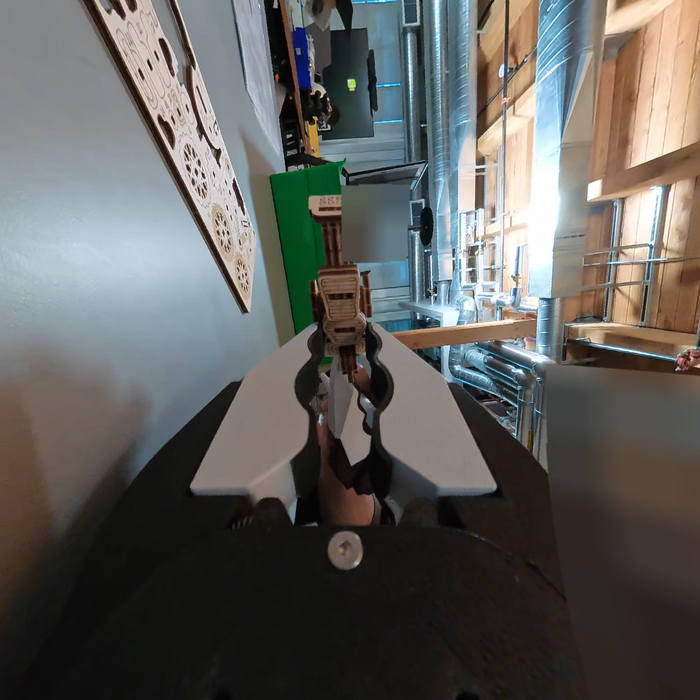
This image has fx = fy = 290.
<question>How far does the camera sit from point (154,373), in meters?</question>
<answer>0.105 meters</answer>
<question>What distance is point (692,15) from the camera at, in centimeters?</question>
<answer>201.6 centimeters</answer>
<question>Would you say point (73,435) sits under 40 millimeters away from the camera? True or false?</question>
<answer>false</answer>
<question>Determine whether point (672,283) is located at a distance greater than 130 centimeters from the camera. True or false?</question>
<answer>true</answer>
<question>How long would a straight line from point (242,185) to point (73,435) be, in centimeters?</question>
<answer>24.5 centimeters</answer>
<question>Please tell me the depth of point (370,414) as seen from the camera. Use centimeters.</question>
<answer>22.6 centimeters</answer>
